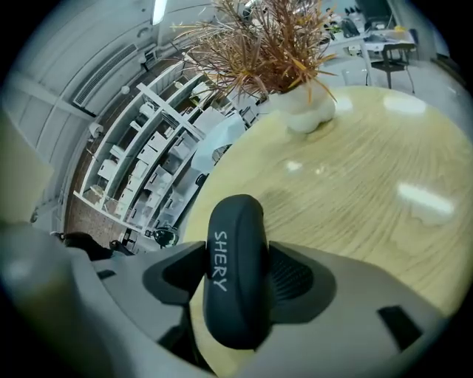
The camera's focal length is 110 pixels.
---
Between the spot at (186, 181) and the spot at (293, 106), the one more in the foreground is the spot at (293, 106).
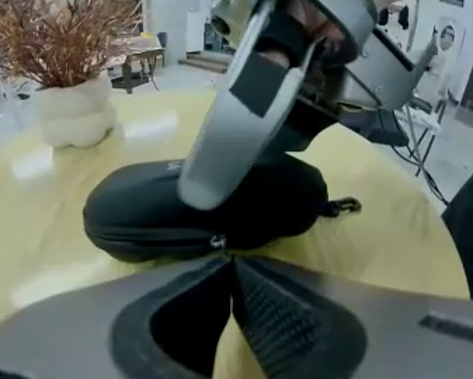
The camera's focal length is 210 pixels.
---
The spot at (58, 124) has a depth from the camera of 19.0 cm.
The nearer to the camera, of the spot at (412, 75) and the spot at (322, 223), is the spot at (412, 75).
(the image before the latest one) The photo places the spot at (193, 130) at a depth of 166.8 cm.
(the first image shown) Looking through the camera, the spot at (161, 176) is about 152.8 cm away.
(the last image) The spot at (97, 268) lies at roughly 12.8 cm from the camera.
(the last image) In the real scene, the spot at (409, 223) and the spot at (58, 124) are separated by 38.4 cm, point to point.
